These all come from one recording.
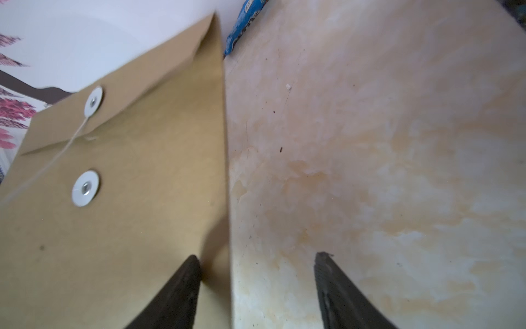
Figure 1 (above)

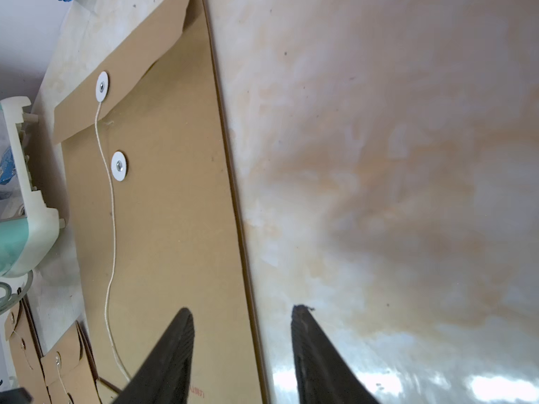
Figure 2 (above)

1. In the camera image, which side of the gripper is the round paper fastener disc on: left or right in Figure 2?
left
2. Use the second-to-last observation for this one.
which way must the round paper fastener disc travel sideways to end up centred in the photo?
right
